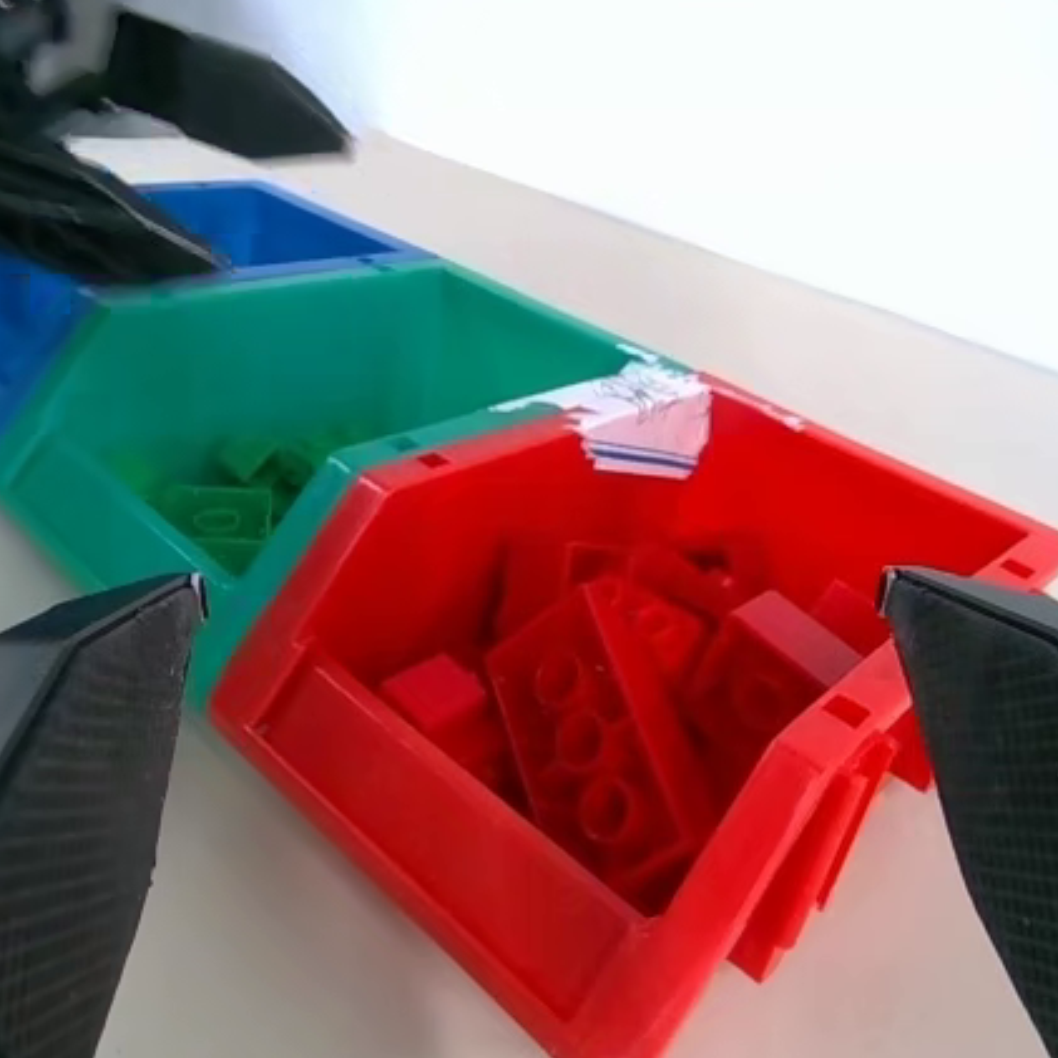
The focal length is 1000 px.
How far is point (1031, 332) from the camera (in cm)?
63.1
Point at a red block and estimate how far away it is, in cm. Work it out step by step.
Pixel: (604, 757)
Edge pixels: (526, 787), (680, 724)
Span in the image = √((680 - 526)² + (787 - 724)²) = 166 px
Physical span ≈ 3.4 cm
Depth = focal length × physical span / span in the image = 1000 × 3.4 / 166 = 20.5 cm
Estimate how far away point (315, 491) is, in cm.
22.4
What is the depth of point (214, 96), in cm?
27.1
